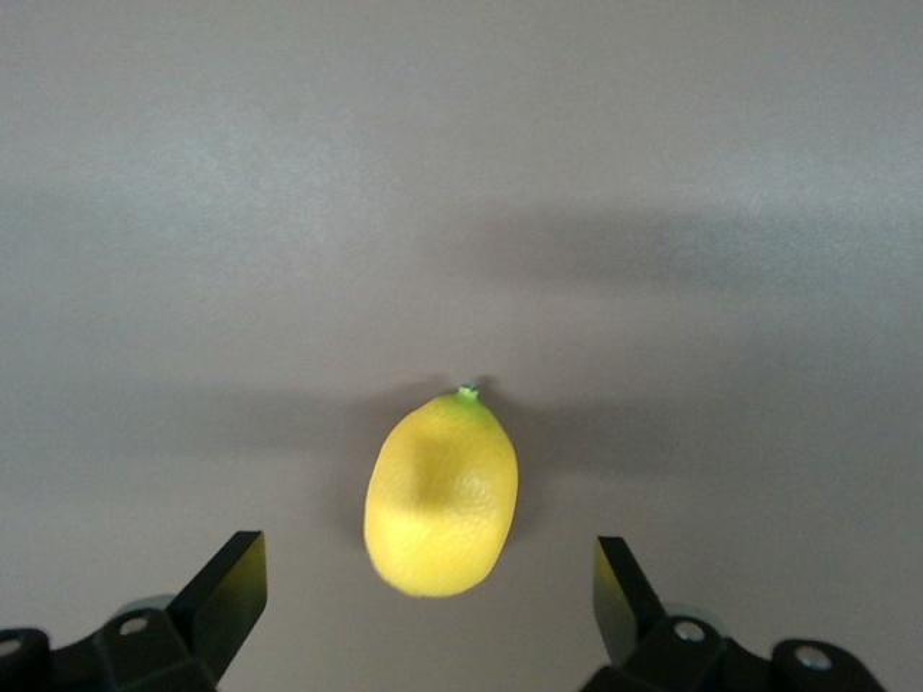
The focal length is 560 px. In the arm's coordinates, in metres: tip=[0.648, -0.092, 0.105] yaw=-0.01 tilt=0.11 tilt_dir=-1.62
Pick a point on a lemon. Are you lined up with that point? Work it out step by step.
Lemon: at (439, 495)
Where the gripper would land: (439, 491)
Offset right in the image: about 0.000 m
Offset up in the image: about -0.002 m
Image right, in the arm's axes = (cos(yaw), sin(yaw)) = (cos(-0.01), sin(-0.01)) = (1.000, -0.010)
Image up, in the arm's axes = (-sin(yaw), cos(yaw)) = (0.010, 1.000)
Move = offset right * image right + offset up * image up = 0.000 * (1.000, -0.010) + (-0.002) * (0.010, 1.000) = (0.000, -0.002) m
Target = tip + move = (0.648, -0.092) + (0.000, -0.002) = (0.648, -0.094) m
Length of the move = sqrt(0.000^2 + (-0.002)^2) = 0.002 m
Lined up (within 0.02 m)? 0.002 < 0.02, so yes
